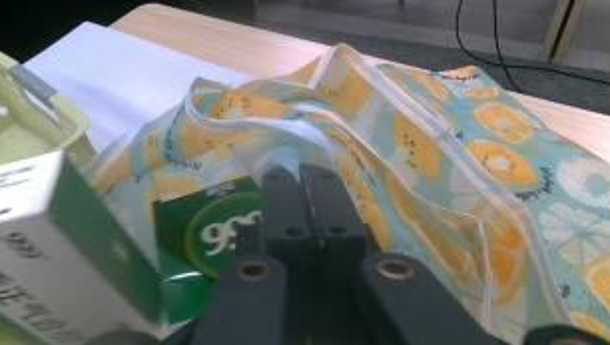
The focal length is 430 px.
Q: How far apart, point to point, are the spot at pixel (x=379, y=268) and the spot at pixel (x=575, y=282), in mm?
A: Around 233 mm.
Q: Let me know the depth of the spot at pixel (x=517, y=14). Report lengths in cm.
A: Around 158 cm.
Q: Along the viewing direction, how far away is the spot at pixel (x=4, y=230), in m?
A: Around 0.12 m.
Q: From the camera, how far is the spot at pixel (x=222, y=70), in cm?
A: Around 45 cm.
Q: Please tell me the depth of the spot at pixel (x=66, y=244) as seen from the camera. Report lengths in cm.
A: Around 13 cm.
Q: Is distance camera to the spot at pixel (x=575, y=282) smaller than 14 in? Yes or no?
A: Yes.
